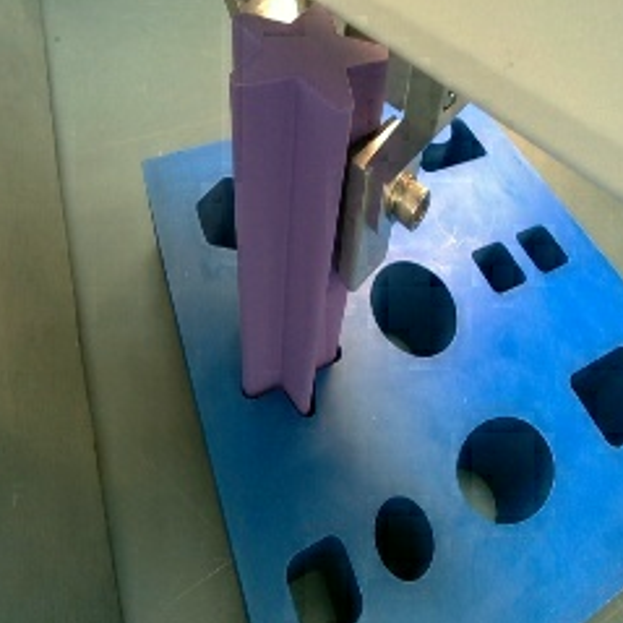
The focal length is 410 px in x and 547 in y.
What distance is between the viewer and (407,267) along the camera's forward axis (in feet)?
0.71

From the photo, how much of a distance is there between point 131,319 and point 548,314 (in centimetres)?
22.6

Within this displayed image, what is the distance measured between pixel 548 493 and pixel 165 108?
0.32 metres

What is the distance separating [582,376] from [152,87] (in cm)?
34.1

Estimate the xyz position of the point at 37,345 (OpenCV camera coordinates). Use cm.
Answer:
(-13.4, 1.2, 19.4)

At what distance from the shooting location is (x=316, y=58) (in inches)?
3.98

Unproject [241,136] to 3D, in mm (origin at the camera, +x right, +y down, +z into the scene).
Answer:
(-18, -34, 105)

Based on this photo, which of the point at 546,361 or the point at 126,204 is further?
the point at 126,204

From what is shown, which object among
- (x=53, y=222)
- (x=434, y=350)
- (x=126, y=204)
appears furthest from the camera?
(x=126, y=204)

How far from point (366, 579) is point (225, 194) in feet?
0.54

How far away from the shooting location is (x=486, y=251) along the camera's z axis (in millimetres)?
226

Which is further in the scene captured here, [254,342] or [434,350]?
[434,350]

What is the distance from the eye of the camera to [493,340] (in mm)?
195

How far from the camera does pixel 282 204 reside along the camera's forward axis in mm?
120

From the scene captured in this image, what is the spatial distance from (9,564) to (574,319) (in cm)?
25.7

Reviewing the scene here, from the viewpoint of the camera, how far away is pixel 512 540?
0.516 feet

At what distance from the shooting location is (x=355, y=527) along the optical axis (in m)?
0.15

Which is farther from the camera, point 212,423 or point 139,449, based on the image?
point 139,449

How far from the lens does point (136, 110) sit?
1.051ft

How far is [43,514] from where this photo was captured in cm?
15.9

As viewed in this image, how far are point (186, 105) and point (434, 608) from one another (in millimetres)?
314

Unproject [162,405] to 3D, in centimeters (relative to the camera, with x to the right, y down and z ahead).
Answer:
(-7.9, 3.8, 21.5)

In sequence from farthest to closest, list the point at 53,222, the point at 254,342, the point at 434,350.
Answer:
the point at 53,222, the point at 434,350, the point at 254,342
